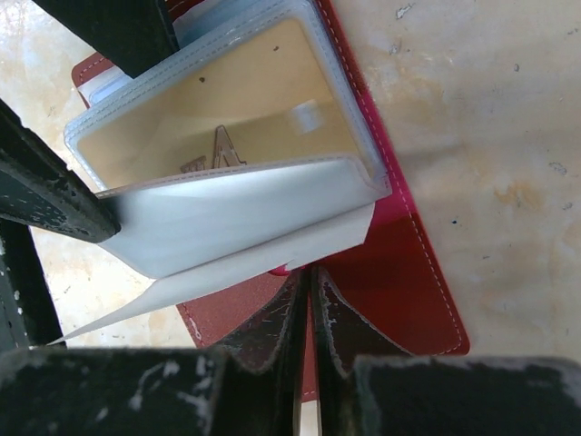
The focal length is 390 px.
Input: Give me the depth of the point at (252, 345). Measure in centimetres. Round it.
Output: 8 cm.
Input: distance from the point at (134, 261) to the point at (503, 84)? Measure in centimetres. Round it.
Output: 13 cm.
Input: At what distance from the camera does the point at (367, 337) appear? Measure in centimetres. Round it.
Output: 8 cm.
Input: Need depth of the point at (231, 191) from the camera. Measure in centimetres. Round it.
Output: 11 cm.
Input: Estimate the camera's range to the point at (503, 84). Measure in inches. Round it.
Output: 5 in.
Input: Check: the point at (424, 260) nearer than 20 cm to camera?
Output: Yes.
